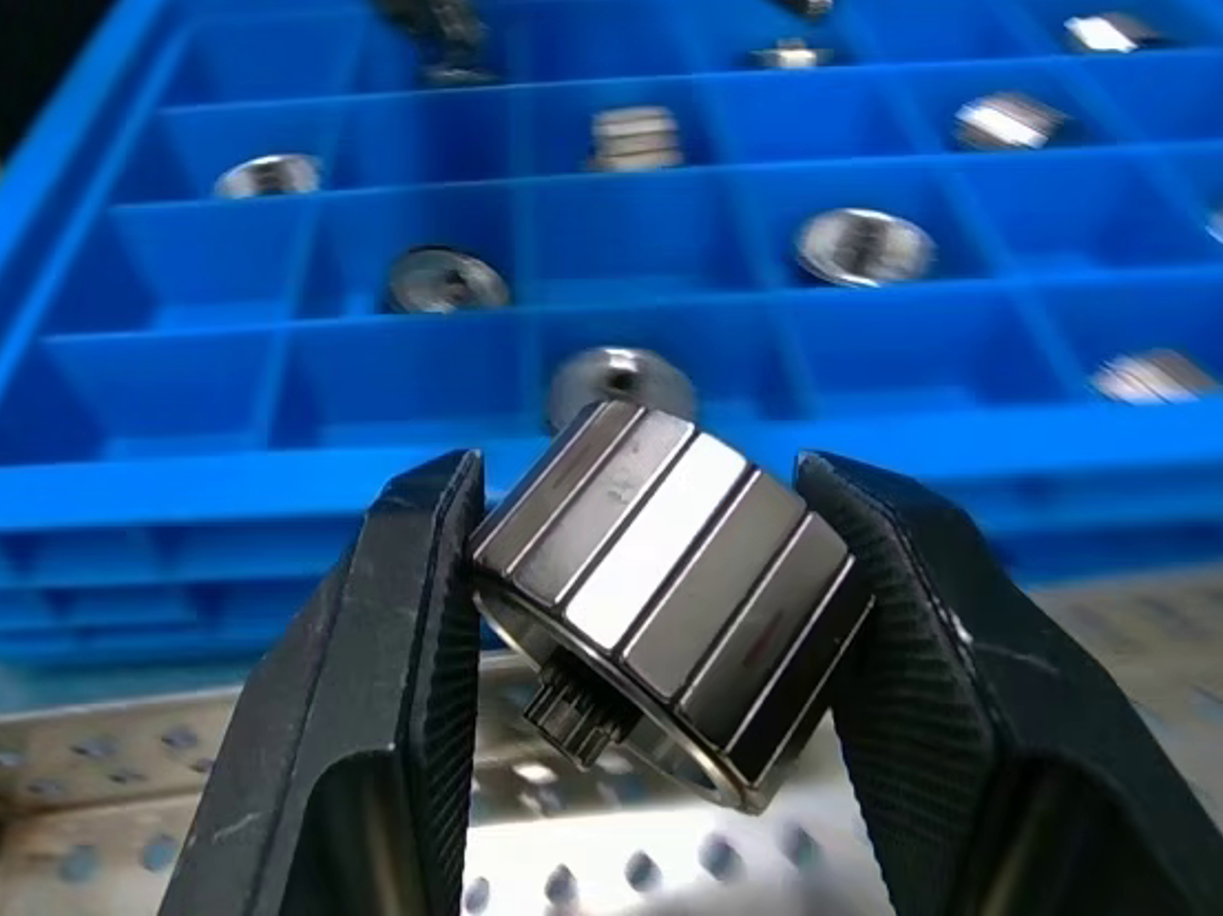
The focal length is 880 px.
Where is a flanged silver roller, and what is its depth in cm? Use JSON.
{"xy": [686, 607], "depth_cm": 7.4}
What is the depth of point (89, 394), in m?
0.192
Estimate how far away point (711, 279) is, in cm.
22.9
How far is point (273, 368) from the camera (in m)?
0.180
